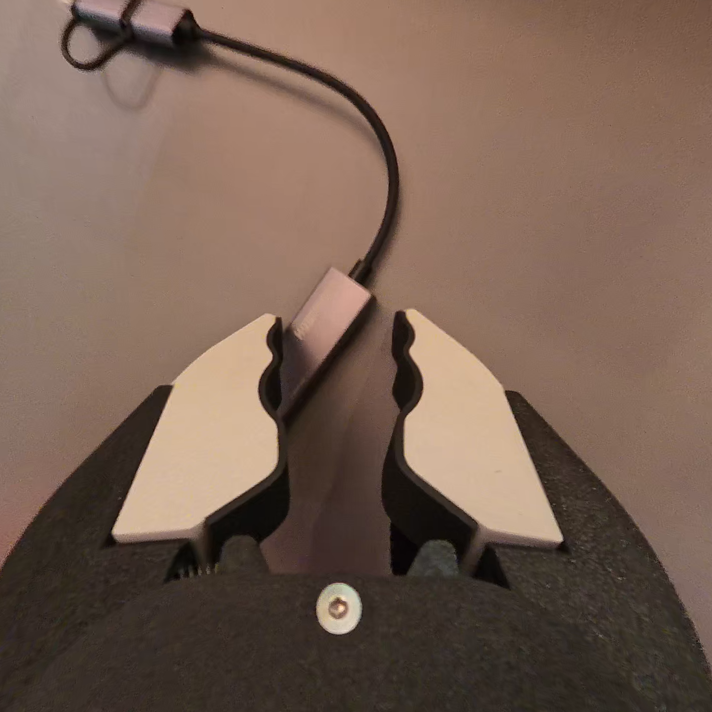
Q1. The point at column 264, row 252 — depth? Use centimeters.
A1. 15 cm

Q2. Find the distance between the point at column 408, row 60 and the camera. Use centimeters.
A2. 14 cm

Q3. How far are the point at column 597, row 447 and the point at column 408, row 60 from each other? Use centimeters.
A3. 16 cm

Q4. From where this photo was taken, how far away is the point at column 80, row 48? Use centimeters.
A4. 15 cm

